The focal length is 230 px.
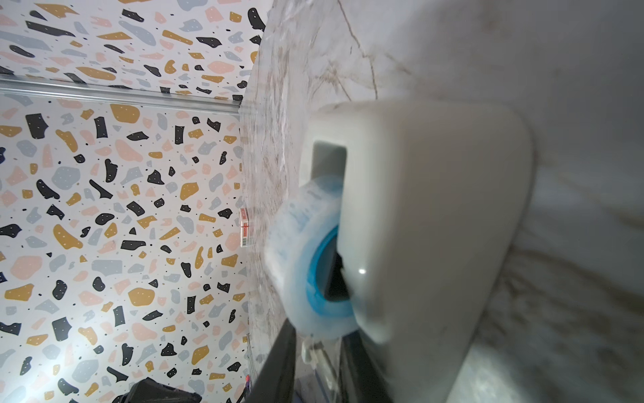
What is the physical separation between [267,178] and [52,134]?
65.1 centimetres

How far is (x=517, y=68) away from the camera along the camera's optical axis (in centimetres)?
6.4

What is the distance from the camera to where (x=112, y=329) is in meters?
0.650

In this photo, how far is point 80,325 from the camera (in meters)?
0.623

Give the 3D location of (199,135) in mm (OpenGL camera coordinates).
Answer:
(-372, 189, -714)

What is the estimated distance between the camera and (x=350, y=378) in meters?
0.065

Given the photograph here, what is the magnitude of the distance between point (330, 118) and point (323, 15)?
0.149 metres

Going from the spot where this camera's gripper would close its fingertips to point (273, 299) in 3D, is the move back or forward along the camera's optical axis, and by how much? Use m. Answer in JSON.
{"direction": "forward", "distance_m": 0.271}

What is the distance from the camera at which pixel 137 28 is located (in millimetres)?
401

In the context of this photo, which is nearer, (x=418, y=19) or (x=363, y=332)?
(x=363, y=332)

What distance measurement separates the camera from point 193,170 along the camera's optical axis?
0.713 meters

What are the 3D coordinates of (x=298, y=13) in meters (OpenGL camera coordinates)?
(-0.018, 0.167, -0.217)

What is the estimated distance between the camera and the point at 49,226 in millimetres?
590

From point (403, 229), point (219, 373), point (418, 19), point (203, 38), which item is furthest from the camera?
point (219, 373)

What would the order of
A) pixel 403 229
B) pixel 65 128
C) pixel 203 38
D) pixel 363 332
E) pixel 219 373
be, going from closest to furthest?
pixel 403 229 → pixel 363 332 → pixel 203 38 → pixel 65 128 → pixel 219 373

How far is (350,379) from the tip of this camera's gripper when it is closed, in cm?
3.1

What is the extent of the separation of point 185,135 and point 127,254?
36.7cm

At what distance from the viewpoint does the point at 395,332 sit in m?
0.062

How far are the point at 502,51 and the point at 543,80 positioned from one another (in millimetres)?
15

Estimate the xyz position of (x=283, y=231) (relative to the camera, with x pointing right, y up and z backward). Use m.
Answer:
(-0.010, -0.009, -0.069)

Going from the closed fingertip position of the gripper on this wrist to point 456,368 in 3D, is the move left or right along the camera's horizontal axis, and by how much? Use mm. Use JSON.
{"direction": "right", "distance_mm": 52}

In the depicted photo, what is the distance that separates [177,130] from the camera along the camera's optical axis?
0.690 metres

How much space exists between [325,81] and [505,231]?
15.0 cm

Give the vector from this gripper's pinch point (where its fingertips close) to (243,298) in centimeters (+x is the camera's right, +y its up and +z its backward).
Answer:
(-25.7, -27.2, -69.3)

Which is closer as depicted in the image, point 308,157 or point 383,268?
point 383,268

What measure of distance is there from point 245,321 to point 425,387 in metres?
0.842

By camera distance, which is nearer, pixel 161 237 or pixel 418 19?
pixel 418 19
